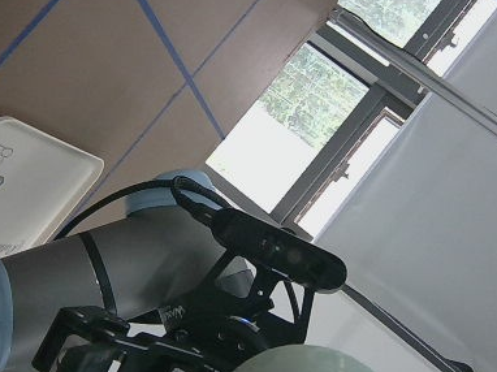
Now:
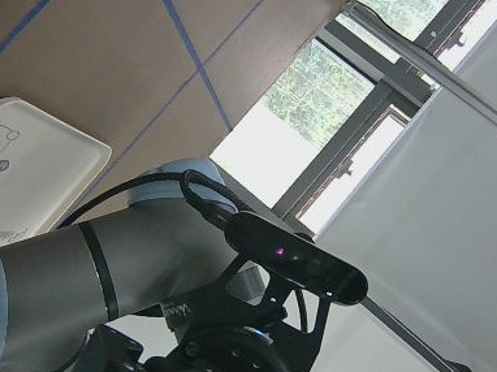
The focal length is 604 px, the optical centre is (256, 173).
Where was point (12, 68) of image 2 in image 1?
[3, 89]
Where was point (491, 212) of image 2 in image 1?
[487, 211]
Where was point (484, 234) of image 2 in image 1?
[481, 233]
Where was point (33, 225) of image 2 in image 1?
[30, 237]
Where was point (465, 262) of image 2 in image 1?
[462, 261]
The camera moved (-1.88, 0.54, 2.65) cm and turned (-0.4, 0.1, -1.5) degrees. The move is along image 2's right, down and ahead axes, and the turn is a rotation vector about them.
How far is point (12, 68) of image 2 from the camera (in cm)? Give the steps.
In image 1: (3, 89)
Lens distortion: small
Without the rotation = (3, 89) rotated by (0.4, -0.1, 1.5) degrees = (4, 78)
Shift in y = 78 - 68 = 10 px
Pixels from centre = 78 - 173 = -95 px
Depth = (focal length · move down - pixels from centre · move ahead) / shift = (604 · 0.54 - (-95) · 2.65) / 10 = (326.16 - (-251.75)) / 10 = 577.91 / 10 = 57.8 cm
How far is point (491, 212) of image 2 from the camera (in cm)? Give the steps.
In image 1: (487, 211)
Lens distortion: small
Without the rotation = (487, 211) rotated by (0.4, -0.1, 1.5) degrees = (485, 213)
Shift in x = 485 - 491 = -6 px, too small to triangulate
Estimated depth ≈ 262.3 cm
